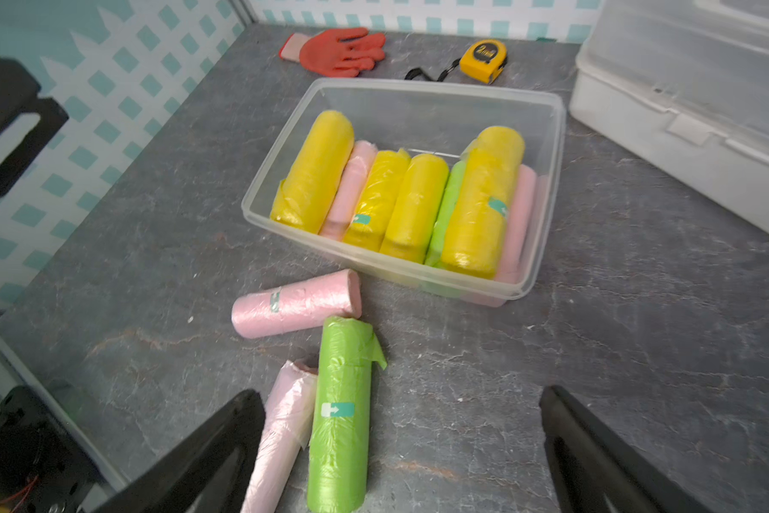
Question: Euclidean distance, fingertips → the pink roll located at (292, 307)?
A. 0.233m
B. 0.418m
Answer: A. 0.233m

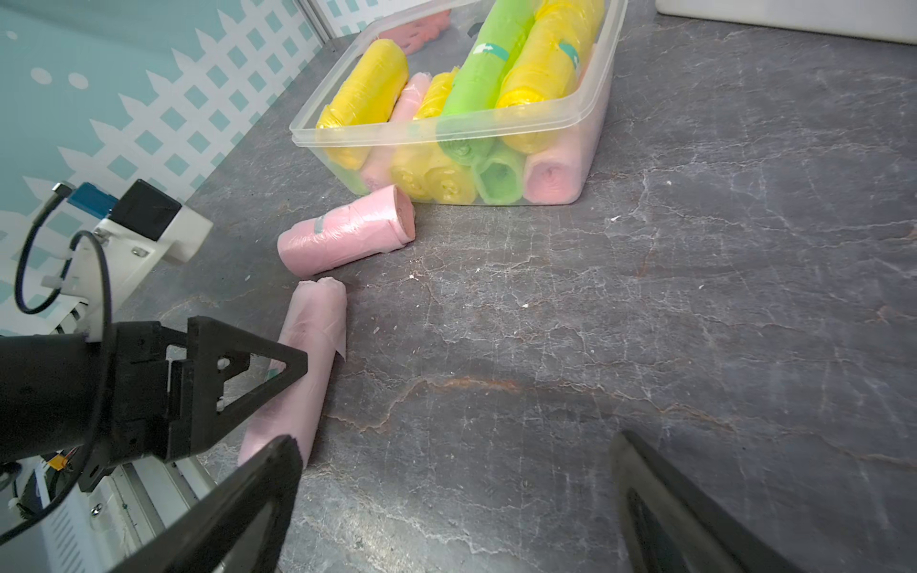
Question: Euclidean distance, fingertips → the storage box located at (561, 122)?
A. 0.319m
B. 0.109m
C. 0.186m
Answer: C. 0.186m

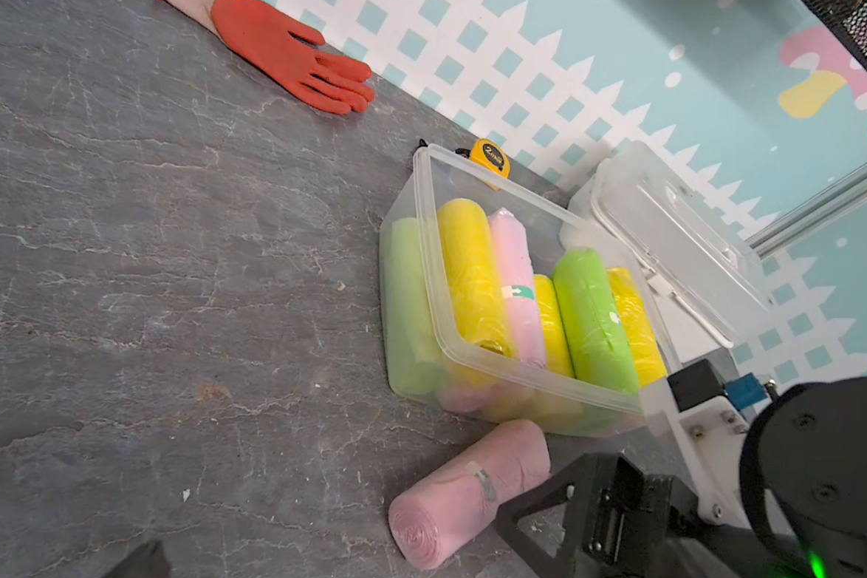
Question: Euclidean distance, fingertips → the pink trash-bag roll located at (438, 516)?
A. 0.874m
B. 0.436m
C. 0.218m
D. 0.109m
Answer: C. 0.218m

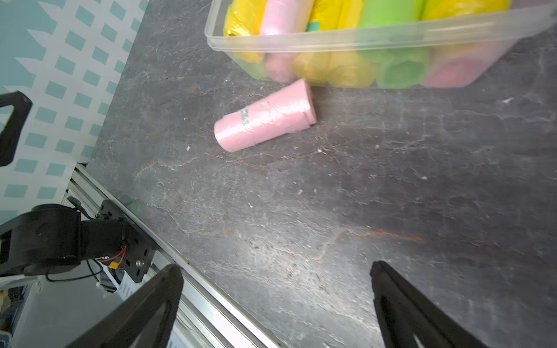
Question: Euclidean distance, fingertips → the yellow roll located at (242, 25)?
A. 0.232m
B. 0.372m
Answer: A. 0.232m

